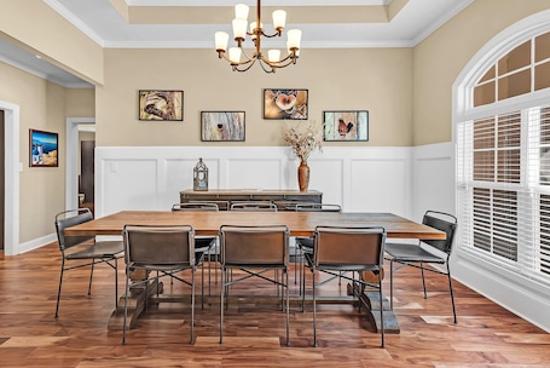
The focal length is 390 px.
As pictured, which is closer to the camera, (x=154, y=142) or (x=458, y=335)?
(x=458, y=335)

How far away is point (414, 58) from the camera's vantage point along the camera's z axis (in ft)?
17.3

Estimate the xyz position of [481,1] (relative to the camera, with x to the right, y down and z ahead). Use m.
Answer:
(1.96, -1.73, 3.64)

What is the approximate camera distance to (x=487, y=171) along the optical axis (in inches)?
147

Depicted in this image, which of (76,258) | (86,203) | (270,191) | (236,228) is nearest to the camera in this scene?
(236,228)

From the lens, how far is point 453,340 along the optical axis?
2.80m

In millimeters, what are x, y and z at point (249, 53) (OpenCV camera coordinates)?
(-358, -1822, 5305)

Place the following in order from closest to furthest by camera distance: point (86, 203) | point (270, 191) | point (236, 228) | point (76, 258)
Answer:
point (236, 228), point (76, 258), point (270, 191), point (86, 203)

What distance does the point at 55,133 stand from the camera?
6.15m

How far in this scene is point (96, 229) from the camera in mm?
2707

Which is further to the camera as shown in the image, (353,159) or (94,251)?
(353,159)

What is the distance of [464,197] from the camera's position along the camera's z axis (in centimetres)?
414

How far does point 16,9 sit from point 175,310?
2.97 m

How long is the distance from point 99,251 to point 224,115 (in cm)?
272

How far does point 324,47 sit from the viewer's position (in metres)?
5.31

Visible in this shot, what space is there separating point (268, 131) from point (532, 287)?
3.43 m

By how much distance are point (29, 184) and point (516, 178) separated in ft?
20.1

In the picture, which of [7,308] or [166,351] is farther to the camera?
[7,308]

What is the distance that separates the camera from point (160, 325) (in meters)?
2.98

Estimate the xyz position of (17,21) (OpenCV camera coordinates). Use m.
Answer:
(-2.28, -1.44, 3.28)

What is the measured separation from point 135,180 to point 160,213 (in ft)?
6.89

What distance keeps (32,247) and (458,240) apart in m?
5.75

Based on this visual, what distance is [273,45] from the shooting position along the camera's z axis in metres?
5.18
